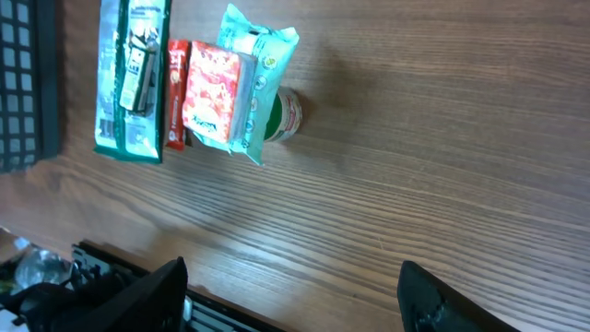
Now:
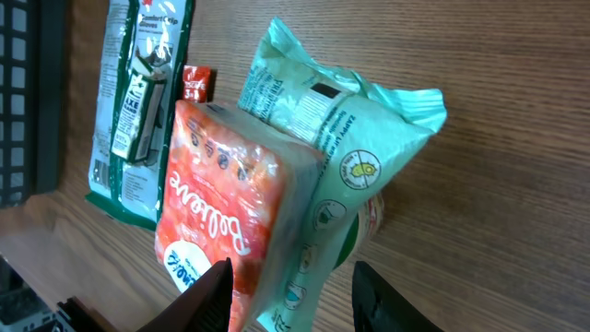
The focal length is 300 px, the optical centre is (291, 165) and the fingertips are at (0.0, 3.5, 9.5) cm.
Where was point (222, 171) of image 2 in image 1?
[216, 64]
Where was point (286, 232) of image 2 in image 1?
[244, 88]
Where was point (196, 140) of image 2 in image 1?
[204, 55]
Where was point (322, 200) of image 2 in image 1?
[257, 76]
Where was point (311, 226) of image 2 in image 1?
[253, 87]
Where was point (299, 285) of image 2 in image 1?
[251, 119]
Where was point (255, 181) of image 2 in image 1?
[230, 63]
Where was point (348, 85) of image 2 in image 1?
[263, 30]
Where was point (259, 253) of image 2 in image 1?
[233, 95]
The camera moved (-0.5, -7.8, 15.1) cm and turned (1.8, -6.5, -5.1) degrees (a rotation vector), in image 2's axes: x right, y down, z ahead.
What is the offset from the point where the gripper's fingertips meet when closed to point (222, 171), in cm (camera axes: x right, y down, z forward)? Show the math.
Match in image 1: (216, 64)
Lens distortion: small
Corrected for the turn = (216, 64) rotated by (-1.8, 6.5, 5.1) degrees = (260, 72)
Parallax in y = 72 - 171 = -99 px
Pixels from centre = 72 - 165 = -93 px
Depth = (focal length * move down - pixels from centre * move ahead) / parallax = (300 * (-7.8) - (-93) * 15.1) / (-99) = (-2340 - (-1404.3)) / (-99) = -935.7 / (-99) = 9.5 cm
Right of the camera = (x - centre x) * depth / focal length = (222 - 291) * 9.5 / 300 = -2.2 cm
Down from the camera = (y - centre y) * depth / focal length = (171 - 165) * 9.5 / 300 = 0.2 cm
Offset = (right, down, depth) - fingertips = (-2.2, 0.2, 9.5) - (0.0, 3.5, 9.5) = (-2.2, -3.3, 0.0) cm
Between the fingers? no
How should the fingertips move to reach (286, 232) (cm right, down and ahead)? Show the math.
Match in image 1: (244, 88)
Lens distortion: small
Corrected for the turn = (244, 88) rotated by (-1.8, 6.5, 5.1) degrees = (285, 96)
Parallax in y = 96 - 232 = -136 px
Pixels from centre = 96 - 165 = -69 px
Depth = (focal length * move down - pixels from centre * move ahead) / parallax = (300 * (-7.8) - (-69) * 15.1) / (-136) = (-2340 - (-1041.9)) / (-136) = -1298.1 / (-136) = 9.5 cm
Right of the camera = (x - centre x) * depth / focal length = (286 - 291) * 9.5 / 300 = -0.2 cm
Down from the camera = (y - centre y) * depth / focal length = (232 - 165) * 9.5 / 300 = 2.1 cm
Offset = (right, down, depth) - fingertips = (-0.2, 2.1, 9.5) - (0.0, 3.5, 9.5) = (-0.2, -1.4, 0.0) cm
Between the fingers? maybe
